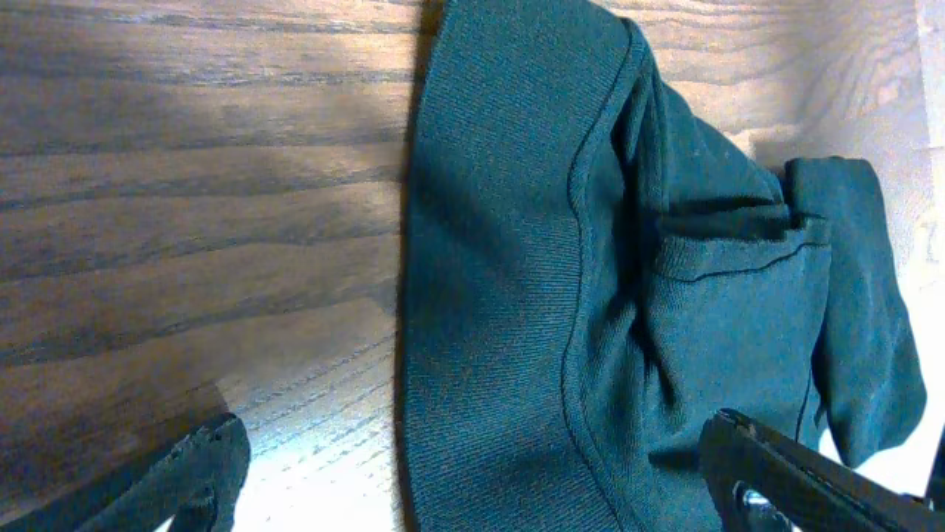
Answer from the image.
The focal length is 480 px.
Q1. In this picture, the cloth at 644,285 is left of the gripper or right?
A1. Right.

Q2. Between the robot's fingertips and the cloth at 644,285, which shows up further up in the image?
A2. The cloth at 644,285.

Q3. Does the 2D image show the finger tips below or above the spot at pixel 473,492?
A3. Above.

